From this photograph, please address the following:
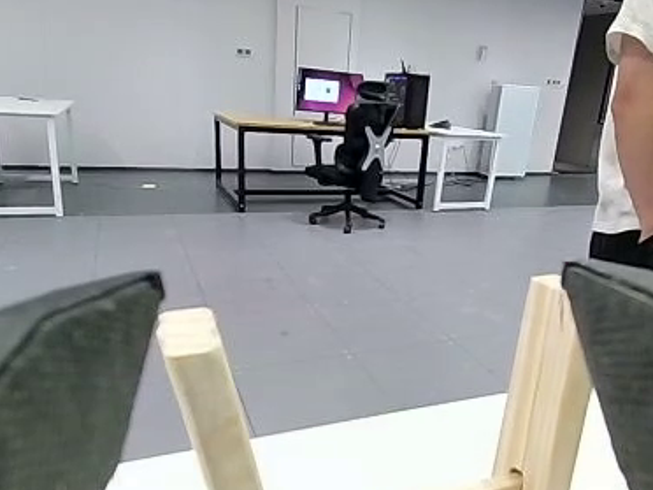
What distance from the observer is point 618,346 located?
77mm

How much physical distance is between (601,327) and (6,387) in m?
0.08

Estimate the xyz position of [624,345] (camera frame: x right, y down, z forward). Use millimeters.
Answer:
(42, 14, 75)

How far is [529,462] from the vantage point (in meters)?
0.22

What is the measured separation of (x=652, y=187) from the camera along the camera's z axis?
0.92 m

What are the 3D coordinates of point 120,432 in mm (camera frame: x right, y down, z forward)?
(-32, 29, 81)

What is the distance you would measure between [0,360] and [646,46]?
1057 millimetres

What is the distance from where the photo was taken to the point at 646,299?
0.234ft

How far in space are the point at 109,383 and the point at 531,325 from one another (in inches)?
7.59

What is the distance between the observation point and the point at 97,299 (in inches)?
3.04

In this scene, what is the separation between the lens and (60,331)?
6.8 centimetres

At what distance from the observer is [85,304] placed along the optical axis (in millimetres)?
74

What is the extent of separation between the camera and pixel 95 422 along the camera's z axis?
7.4 centimetres

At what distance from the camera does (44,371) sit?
0.06 m

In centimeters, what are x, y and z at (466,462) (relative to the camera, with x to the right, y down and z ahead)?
(12.8, 20.0, 48.1)
